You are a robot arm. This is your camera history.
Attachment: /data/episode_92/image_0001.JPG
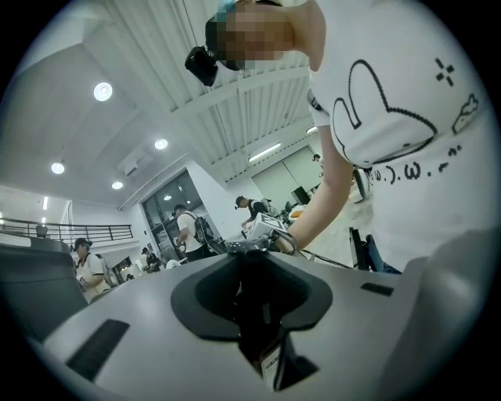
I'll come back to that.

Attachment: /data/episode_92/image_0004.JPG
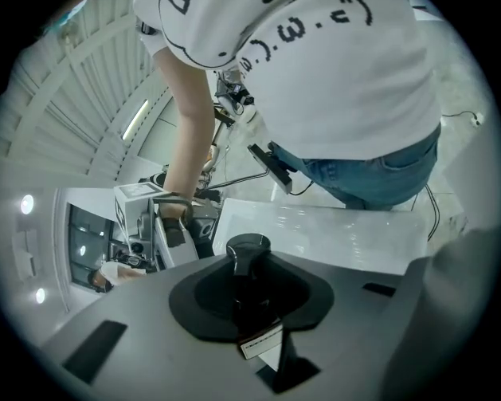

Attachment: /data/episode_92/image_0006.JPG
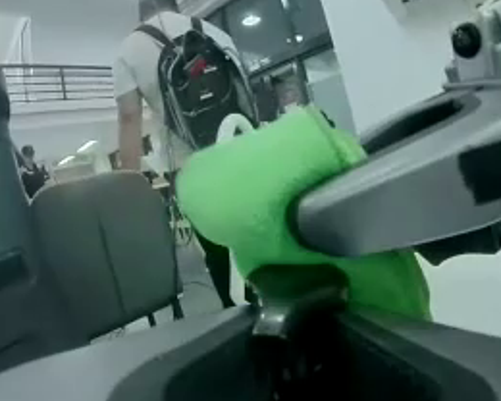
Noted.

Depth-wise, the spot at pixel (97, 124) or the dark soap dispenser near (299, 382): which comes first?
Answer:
The dark soap dispenser near (299, 382)
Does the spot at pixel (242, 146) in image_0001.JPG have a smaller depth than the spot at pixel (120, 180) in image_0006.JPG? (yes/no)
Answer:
No
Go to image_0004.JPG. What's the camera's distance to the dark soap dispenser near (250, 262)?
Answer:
Roughly 0.09 m
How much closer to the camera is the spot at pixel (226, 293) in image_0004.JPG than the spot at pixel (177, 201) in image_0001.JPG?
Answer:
4.93 m
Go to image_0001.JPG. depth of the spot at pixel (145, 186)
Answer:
Roughly 4.49 m
